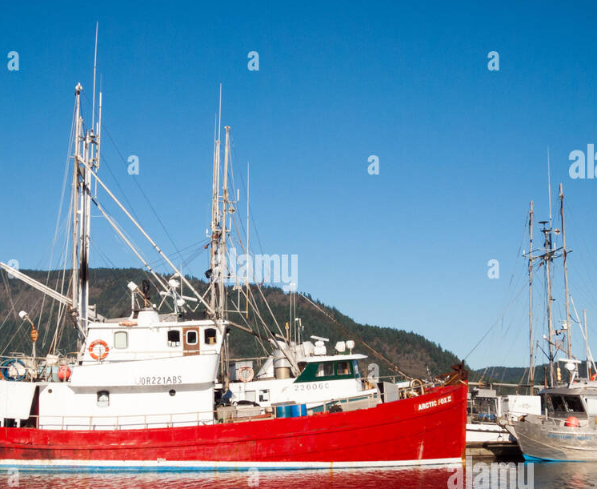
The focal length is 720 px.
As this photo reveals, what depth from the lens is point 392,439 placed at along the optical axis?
1284 inches

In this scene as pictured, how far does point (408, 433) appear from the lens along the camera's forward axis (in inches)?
1290

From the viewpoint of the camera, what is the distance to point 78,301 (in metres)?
35.4

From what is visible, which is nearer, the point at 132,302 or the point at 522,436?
the point at 132,302

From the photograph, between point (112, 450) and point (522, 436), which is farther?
point (522, 436)

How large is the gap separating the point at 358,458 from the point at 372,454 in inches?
27.9

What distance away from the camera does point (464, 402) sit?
33517mm

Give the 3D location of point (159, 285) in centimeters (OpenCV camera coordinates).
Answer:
(-693, 205, 3573)

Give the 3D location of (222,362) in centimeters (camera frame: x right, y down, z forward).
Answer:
(-399, 619, 3727)

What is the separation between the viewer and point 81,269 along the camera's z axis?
36050mm

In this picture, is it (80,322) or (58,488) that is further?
(80,322)

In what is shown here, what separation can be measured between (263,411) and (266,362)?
274 inches

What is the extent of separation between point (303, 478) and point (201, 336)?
26.8ft

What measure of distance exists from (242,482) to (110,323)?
32.9 ft

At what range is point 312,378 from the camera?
35.4 metres

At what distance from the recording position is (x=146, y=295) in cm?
3530

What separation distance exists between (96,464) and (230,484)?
776 centimetres

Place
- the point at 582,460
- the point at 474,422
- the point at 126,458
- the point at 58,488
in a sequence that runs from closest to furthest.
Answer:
the point at 58,488, the point at 126,458, the point at 582,460, the point at 474,422

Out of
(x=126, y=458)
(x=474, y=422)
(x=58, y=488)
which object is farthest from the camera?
(x=474, y=422)

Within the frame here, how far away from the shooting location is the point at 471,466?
39.0 m

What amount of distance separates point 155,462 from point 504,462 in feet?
76.0

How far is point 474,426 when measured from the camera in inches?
1979

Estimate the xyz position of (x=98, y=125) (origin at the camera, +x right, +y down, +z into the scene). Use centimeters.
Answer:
(-1062, -627, 3843)
